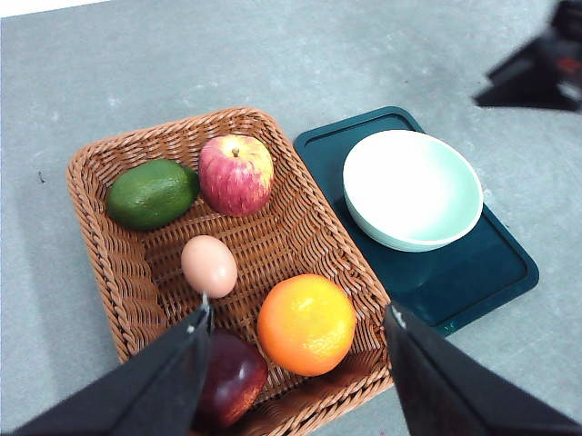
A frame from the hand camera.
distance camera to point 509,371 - 38 centimeters
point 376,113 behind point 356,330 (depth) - 18 centimeters
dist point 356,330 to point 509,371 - 15 centimeters
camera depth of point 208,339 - 12 centimeters
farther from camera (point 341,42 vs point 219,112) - point 341,42
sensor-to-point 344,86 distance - 56 centimeters
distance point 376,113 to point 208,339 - 46 centimeters
